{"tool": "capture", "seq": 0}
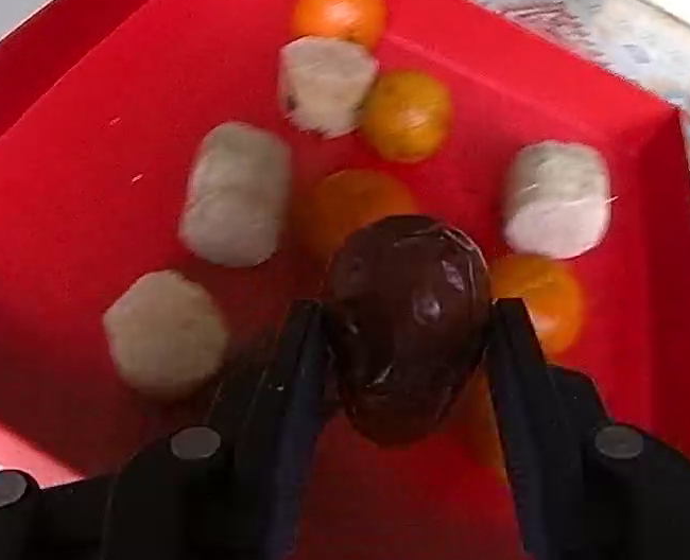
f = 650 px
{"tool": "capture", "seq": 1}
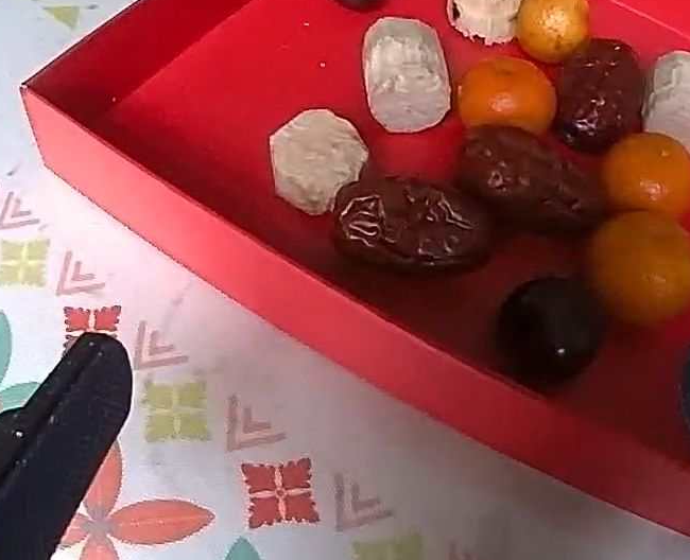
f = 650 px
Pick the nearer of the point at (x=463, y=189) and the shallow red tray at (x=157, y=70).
the point at (x=463, y=189)
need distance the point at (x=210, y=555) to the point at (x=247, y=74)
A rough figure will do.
~6 inches
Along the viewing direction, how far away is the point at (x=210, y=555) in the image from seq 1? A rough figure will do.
~6 inches
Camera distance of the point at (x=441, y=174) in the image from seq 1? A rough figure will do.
~8 inches
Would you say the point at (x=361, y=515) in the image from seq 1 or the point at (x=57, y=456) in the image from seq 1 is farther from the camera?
the point at (x=361, y=515) in the image from seq 1
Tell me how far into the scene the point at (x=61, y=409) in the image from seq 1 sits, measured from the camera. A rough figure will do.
~3 inches
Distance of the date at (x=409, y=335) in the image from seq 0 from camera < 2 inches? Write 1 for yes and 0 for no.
0
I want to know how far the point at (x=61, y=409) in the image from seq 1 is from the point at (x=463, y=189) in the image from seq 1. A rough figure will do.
~5 inches
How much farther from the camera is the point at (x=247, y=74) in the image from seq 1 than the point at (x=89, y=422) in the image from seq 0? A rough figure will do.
3 inches
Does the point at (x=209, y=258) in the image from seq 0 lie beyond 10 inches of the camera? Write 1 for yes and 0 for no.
0
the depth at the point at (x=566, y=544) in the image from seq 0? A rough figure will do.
~3 inches
